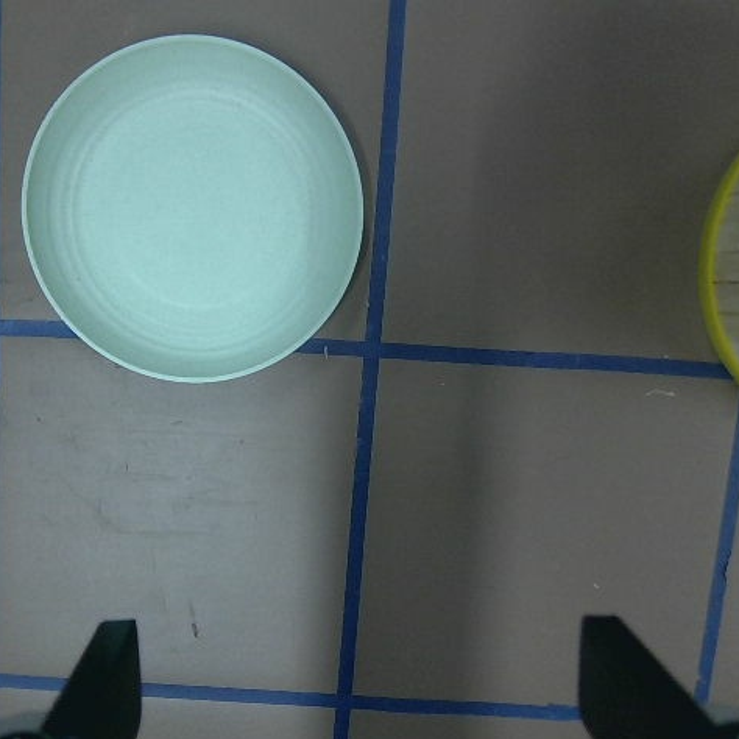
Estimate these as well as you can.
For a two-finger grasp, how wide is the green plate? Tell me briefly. Approximately 20.1 cm.
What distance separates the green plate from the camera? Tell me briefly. That's 44.3 cm.
